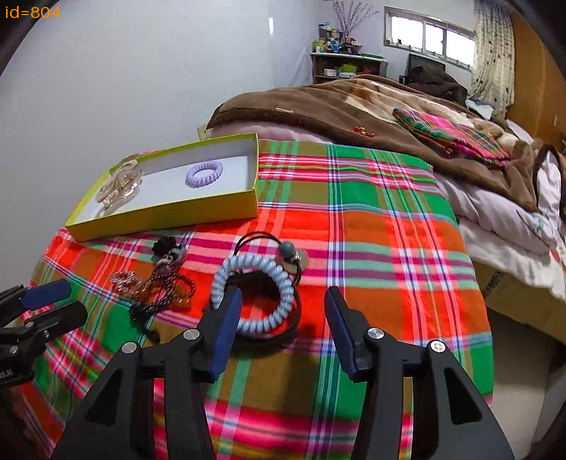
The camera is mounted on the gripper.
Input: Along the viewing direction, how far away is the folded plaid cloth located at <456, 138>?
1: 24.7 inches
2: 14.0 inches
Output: 2: 14.0 inches
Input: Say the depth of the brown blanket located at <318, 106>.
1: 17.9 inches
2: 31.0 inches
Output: 1: 17.9 inches
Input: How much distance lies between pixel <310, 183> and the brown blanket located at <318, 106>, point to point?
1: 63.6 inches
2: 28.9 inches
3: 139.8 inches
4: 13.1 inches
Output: 4: 13.1 inches
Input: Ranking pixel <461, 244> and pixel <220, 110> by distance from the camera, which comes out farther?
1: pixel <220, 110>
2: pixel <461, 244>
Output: 1: pixel <220, 110>
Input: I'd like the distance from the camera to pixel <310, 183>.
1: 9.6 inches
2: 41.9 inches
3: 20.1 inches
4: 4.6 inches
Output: 1: 9.6 inches
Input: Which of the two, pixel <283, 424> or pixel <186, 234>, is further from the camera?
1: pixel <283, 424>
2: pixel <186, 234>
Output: 2: pixel <186, 234>
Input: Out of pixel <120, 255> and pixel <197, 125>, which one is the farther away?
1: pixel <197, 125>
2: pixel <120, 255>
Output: 1: pixel <197, 125>
